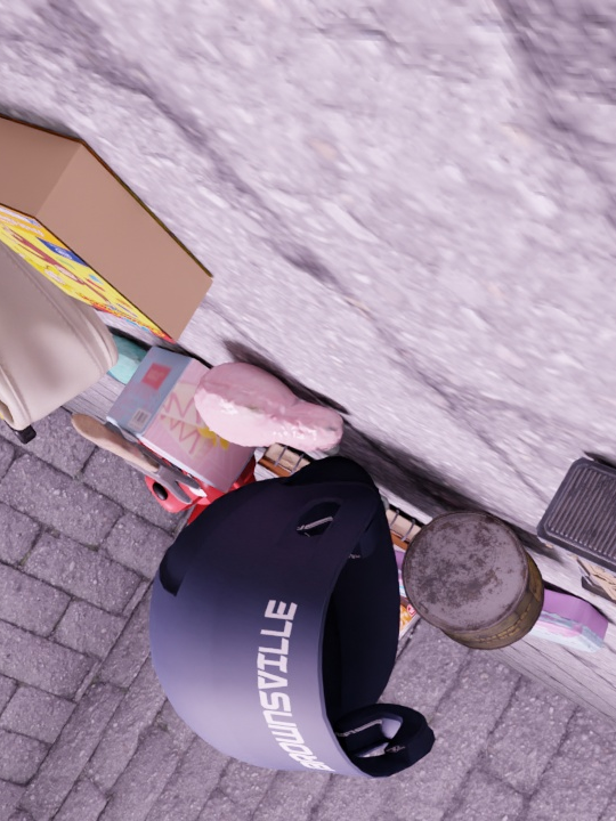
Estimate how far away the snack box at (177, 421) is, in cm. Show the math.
Edge pixels: (133, 372), (252, 459)
Real size ~ 12.4 cm
Apparent size = sqrt((252 - 133)**2 + (459 - 372)**2) = 147 px
Focal length ~ 1050 px
Distance from the camera = focal length * real size / apparent size = 1050 * 12.4 / 147 = 88.6 cm
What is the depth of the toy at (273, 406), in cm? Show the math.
Edge pixels: (200, 379), (336, 446)
Real size ~ 10.5 cm
Apparent size = sqrt((336 - 200)**2 + (446 - 379)**2) = 152 px
Distance from the camera = focal length * real size / apparent size = 1050 * 10.5 / 152 = 72.5 cm
